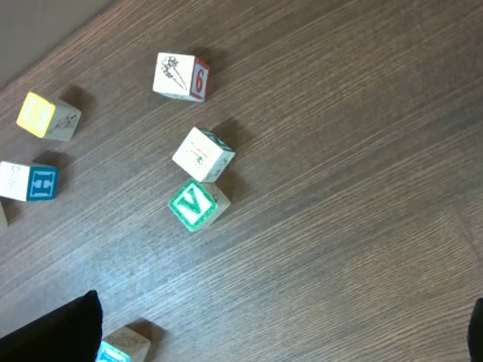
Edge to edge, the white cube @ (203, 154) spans 1.4 inches.
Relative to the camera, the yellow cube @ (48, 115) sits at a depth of 12.0 inches.
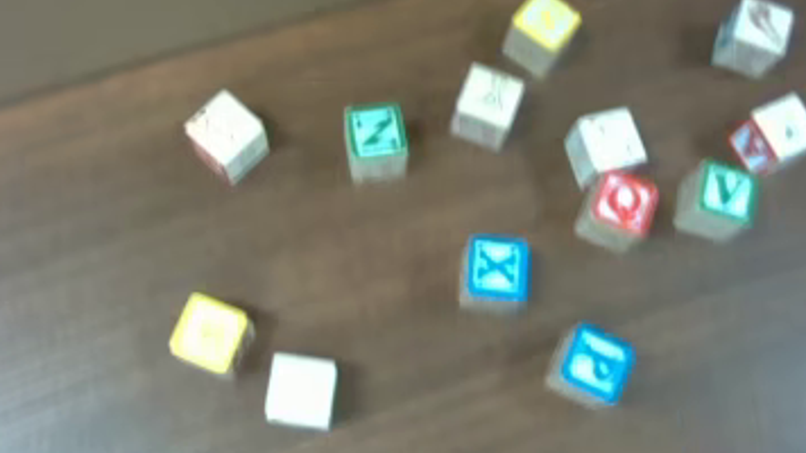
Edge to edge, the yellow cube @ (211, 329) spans 1.4 inches.
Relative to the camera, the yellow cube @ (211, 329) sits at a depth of 14.0 inches.
